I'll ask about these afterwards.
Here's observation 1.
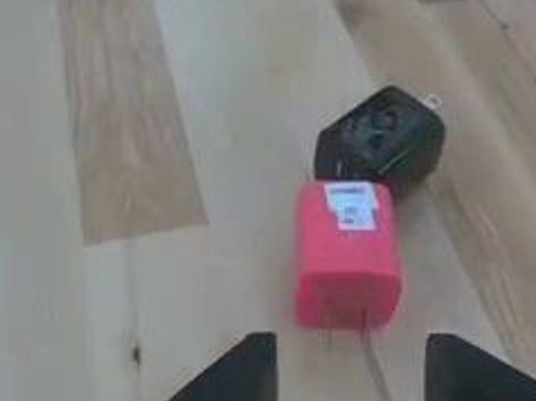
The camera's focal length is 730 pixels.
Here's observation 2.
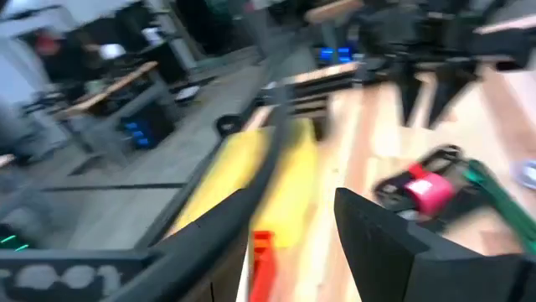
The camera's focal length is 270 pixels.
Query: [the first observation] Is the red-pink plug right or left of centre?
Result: Right
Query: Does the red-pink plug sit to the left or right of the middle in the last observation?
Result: Right
